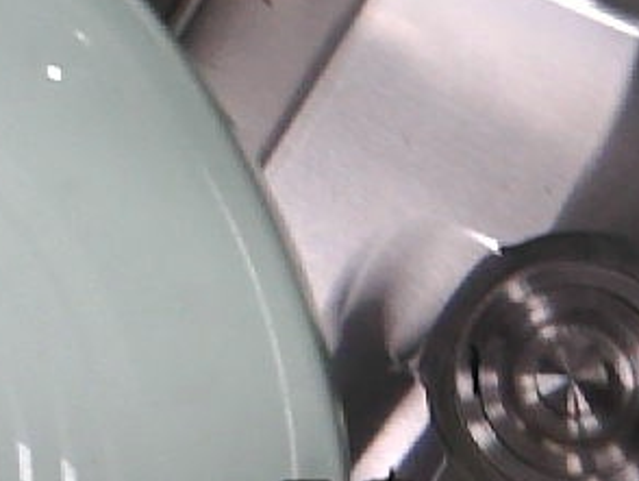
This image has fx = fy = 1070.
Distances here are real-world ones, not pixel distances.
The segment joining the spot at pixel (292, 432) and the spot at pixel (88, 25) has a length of 5.9 centimeters.
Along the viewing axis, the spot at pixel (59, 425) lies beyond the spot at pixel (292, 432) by 2.5 centimeters.
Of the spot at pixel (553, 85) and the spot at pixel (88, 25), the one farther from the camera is the spot at pixel (553, 85).
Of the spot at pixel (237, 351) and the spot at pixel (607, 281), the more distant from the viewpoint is the spot at pixel (607, 281).
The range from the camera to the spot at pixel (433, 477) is 50.9 centimeters.
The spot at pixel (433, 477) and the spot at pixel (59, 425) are 37.5 centimeters apart.
